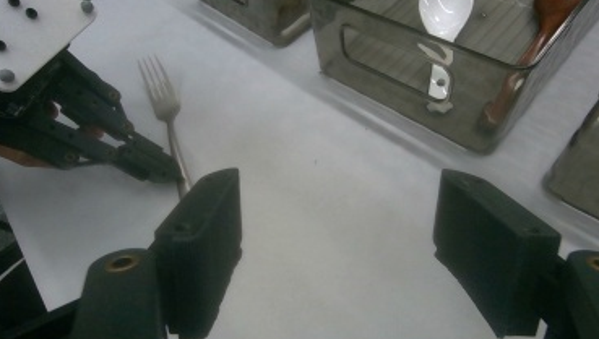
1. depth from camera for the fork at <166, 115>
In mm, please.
Approx. 306 mm
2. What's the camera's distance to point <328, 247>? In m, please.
Approx. 0.217 m
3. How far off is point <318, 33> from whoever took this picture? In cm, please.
Approx. 25.8 cm
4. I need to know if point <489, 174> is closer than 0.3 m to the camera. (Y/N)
Y
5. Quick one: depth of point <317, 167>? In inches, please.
Approx. 9.8 in
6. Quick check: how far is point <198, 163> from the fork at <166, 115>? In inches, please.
Approx. 2.6 in
